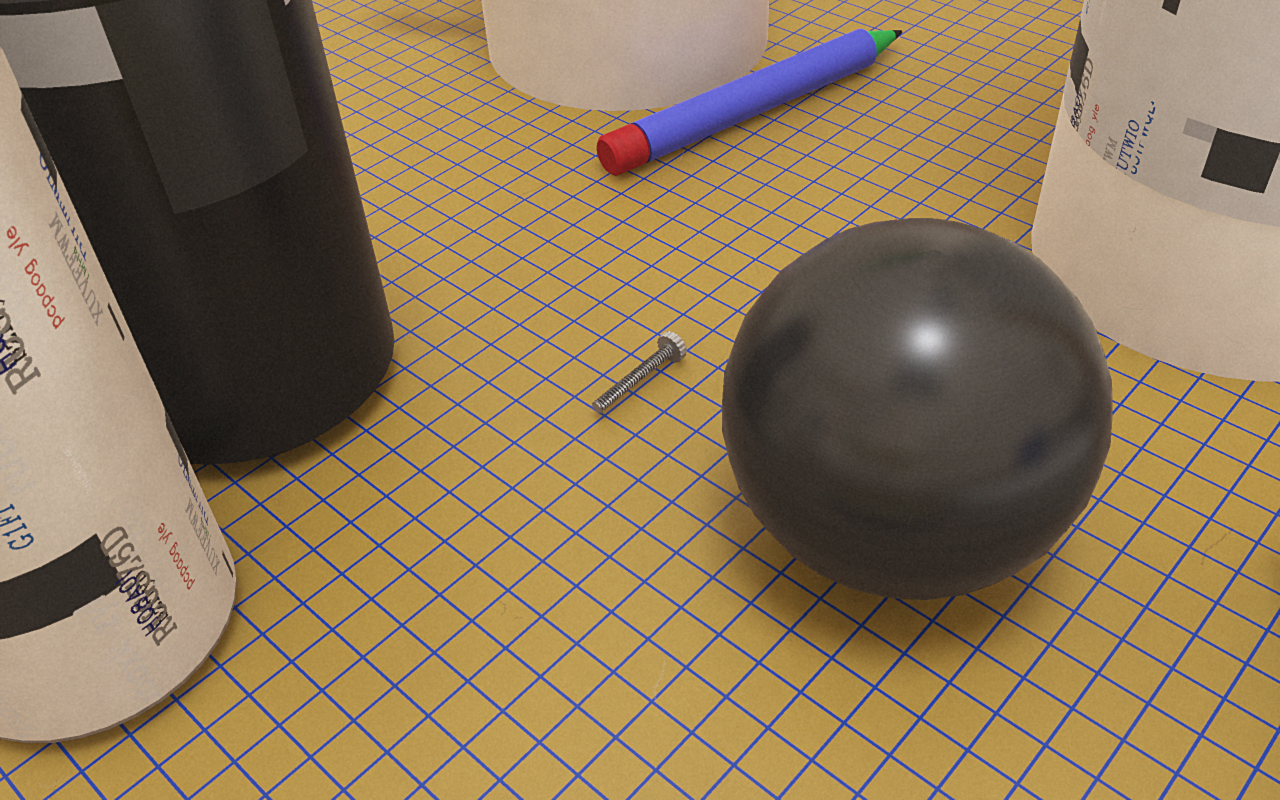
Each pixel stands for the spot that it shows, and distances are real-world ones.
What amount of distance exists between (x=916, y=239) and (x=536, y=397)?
10.3 centimetres

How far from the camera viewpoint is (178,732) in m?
0.206

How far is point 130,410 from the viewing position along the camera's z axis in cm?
18.1

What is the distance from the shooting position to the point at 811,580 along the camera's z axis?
0.224 m

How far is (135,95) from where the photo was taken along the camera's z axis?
0.188 m

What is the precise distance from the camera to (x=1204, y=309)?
9.82 inches

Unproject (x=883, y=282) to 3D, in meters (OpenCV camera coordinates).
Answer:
(0.038, -0.018, 0.183)

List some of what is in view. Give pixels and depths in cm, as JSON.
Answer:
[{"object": "bolt", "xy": [666, 350], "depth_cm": 26.6}, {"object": "ball", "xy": [917, 408], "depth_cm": 17.6}]

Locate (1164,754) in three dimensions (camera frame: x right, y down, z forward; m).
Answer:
(0.087, 0.059, 0.195)

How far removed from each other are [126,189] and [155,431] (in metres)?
0.042

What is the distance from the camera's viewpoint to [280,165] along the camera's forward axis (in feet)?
0.691

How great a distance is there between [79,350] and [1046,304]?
0.144 m

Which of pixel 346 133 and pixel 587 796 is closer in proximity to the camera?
pixel 587 796

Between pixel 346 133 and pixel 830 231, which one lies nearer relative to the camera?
pixel 830 231

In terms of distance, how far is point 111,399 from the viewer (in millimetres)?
176

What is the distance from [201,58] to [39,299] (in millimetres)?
53

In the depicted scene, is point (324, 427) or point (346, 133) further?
point (346, 133)

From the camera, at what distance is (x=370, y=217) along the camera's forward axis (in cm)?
31.6
